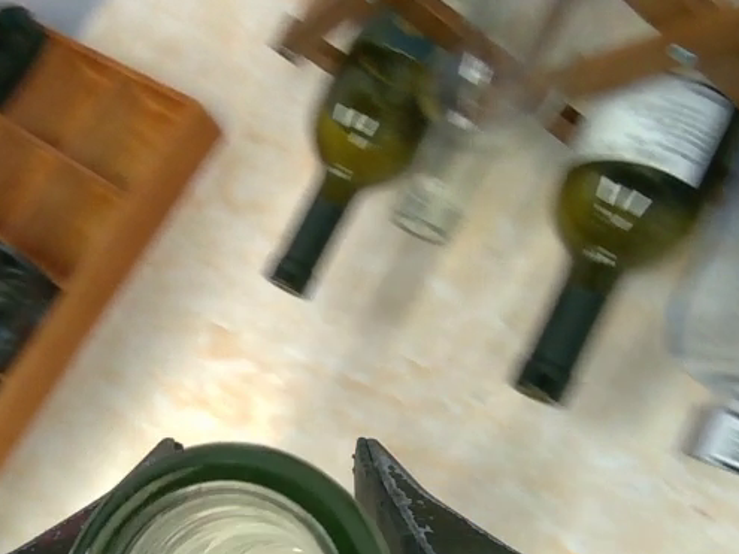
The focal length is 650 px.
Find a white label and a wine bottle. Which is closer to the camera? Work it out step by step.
White label: at (654, 126), depth ~ 30.1 cm
Wine bottle: at (369, 123), depth ~ 37.2 cm
Comparison: 30.1 < 37.2
Closer: white label
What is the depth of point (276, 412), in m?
0.457
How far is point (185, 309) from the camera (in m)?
0.502
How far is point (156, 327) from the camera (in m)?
0.507
